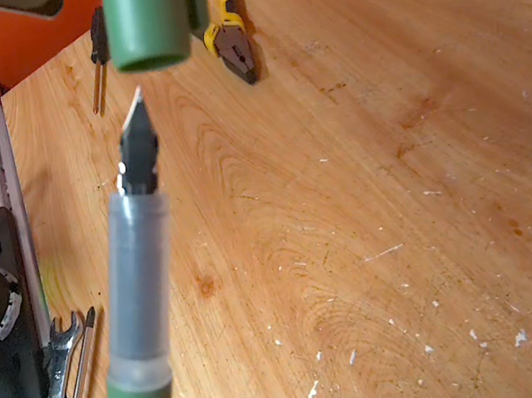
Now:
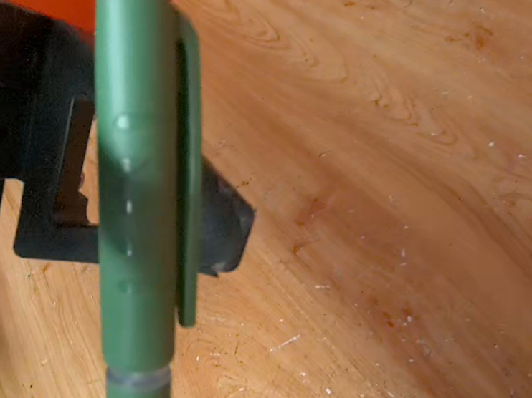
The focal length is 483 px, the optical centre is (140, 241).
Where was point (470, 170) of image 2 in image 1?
out of view
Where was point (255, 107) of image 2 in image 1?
[355, 3]
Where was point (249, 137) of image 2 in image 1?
[347, 36]
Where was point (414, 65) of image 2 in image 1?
out of view
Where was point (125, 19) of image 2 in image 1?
moved
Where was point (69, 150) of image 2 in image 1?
moved
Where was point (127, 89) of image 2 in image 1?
moved
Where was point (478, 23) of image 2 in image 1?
out of view
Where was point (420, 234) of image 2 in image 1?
out of view
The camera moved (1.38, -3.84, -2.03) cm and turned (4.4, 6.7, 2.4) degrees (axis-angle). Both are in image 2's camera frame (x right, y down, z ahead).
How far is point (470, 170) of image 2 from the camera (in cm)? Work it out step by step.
Same point in image 1: out of view, so can't triangulate
Estimated depth ≈ 31.6 cm
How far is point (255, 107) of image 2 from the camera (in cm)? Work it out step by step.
Same point in image 1: (355, 3)
Lens distortion: small, but non-square pixels can throw off triangulation
Estimated depth ≈ 42.1 cm
